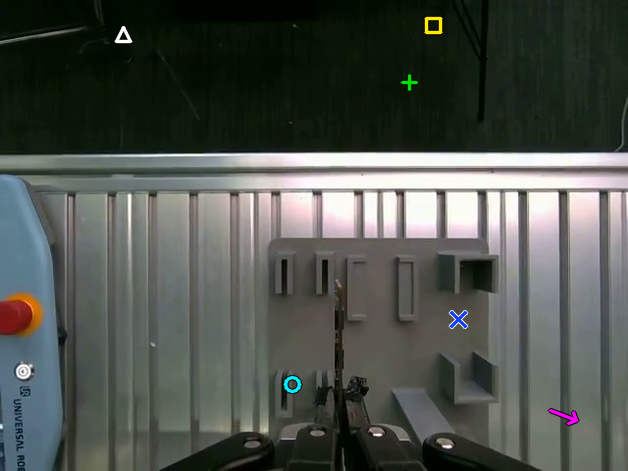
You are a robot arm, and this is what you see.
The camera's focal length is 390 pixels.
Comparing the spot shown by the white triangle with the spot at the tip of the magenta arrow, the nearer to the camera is the spot at the tip of the magenta arrow.
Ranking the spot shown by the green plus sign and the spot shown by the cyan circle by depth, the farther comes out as the spot shown by the green plus sign.
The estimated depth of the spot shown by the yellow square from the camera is 118.0 cm.
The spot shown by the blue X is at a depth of 36.4 cm.
